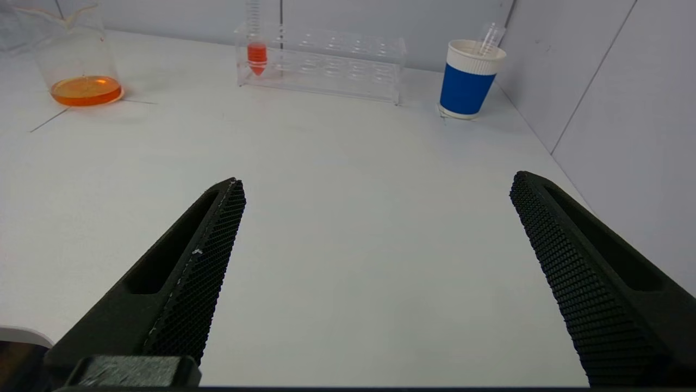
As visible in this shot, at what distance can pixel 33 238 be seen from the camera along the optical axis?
26.0 centimetres

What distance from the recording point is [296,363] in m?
0.210

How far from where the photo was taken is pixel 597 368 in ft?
0.266

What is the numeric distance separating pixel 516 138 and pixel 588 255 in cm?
43.9

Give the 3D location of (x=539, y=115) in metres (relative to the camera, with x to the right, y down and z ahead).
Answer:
(0.265, -0.119, 0.493)

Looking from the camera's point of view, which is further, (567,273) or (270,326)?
(270,326)

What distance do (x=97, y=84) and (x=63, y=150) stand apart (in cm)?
11.1

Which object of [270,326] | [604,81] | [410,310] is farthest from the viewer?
[604,81]

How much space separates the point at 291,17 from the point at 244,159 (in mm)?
388

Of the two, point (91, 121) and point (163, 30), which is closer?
point (91, 121)

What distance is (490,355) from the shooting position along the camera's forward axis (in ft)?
0.748

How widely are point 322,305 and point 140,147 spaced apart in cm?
26.6

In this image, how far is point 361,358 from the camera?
217mm

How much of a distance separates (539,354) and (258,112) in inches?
15.51

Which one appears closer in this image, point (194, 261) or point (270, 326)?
point (194, 261)

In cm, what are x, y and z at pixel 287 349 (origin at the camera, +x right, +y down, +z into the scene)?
(-3.8, 9.1, 21.7)

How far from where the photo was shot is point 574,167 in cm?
40.7

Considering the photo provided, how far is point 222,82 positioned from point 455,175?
0.358 m

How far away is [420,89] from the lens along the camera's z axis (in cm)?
57.9

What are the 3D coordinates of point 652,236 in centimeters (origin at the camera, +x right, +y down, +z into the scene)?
(25.3, 3.0, 29.4)

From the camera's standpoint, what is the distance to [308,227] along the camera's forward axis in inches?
11.91

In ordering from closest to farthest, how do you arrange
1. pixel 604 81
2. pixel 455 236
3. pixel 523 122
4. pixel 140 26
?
pixel 455 236
pixel 604 81
pixel 523 122
pixel 140 26

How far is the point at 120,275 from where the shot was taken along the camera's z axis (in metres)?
0.244
